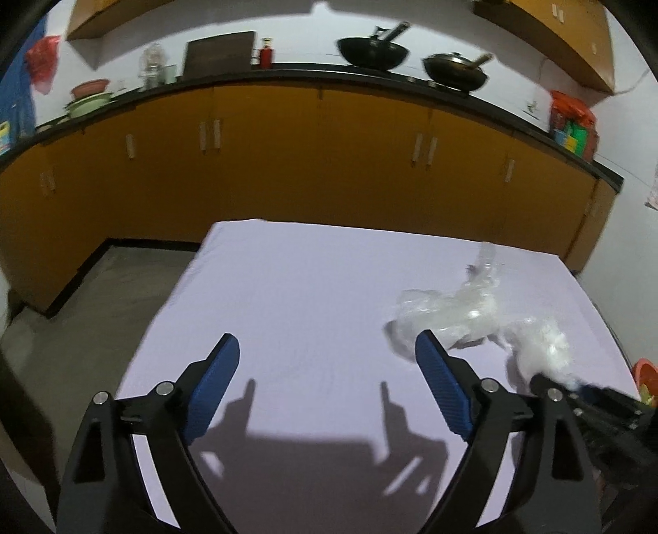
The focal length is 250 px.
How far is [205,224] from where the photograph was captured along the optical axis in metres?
0.974

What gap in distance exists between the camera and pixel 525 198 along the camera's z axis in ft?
2.855

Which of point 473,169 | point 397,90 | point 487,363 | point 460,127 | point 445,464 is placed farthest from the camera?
point 473,169

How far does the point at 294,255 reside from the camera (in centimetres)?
27.4

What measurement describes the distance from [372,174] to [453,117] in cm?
38.4

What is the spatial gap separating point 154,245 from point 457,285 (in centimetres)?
138.3

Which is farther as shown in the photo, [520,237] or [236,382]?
[520,237]

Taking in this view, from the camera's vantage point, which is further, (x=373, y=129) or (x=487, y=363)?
(x=373, y=129)

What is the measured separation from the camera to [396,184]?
88.0 centimetres

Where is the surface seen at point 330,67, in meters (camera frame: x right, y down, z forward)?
(0.008, -1.036, 1.009)

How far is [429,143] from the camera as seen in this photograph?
777 millimetres

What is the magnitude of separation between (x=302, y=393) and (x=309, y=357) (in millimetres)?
30

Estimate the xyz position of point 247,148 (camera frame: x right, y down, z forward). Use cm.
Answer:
(-28.7, -42.2, 79.3)

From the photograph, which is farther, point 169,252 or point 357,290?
point 169,252

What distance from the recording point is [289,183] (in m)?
0.882

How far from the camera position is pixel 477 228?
3.223 feet

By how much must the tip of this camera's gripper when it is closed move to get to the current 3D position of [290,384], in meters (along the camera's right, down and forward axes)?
(-0.026, 0.045, 0.027)

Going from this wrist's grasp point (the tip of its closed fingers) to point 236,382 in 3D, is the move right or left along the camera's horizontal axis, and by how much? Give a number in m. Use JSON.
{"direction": "left", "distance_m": 0.063}

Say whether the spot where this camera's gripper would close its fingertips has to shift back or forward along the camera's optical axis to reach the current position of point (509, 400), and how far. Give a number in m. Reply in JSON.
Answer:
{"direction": "back", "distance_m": 0.072}

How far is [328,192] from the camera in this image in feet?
2.972

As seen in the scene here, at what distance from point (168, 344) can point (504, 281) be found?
37.3 centimetres

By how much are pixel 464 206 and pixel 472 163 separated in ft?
0.614

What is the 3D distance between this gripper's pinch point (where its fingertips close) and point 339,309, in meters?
0.088

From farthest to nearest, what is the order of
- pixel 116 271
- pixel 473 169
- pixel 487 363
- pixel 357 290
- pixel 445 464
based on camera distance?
pixel 116 271 > pixel 473 169 > pixel 357 290 > pixel 487 363 > pixel 445 464

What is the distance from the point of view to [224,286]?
0.734 ft

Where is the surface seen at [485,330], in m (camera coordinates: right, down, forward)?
(0.136, 0.055, 0.184)

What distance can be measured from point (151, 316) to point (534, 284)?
3.678 ft
